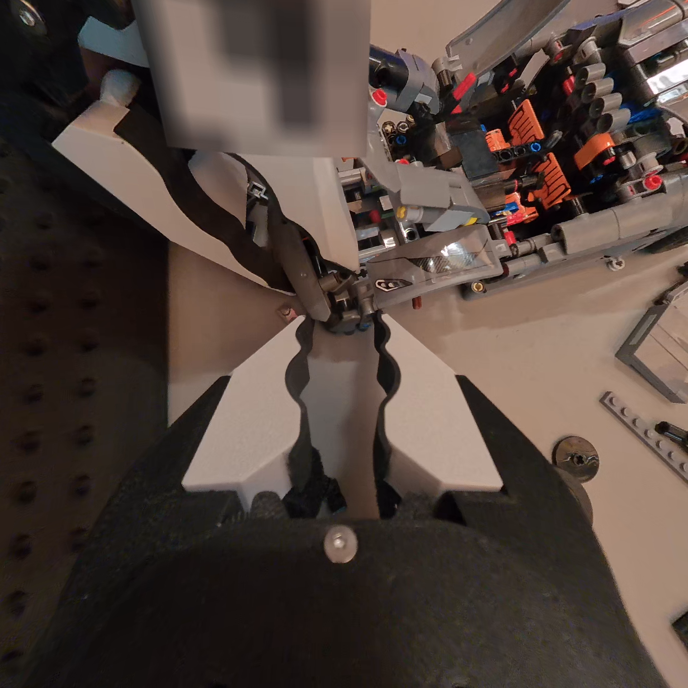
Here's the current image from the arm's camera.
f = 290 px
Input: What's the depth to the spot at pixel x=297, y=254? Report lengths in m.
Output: around 0.146 metres
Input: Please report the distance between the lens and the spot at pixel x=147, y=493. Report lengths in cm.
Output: around 6.0 centimetres
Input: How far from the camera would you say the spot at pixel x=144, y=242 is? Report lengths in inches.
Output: around 6.2 inches
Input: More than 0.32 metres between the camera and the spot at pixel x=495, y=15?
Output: no
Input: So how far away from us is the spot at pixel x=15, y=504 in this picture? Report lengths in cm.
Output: around 12.5 centimetres
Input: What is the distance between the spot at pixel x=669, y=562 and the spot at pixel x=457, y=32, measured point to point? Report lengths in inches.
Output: around 13.7 inches
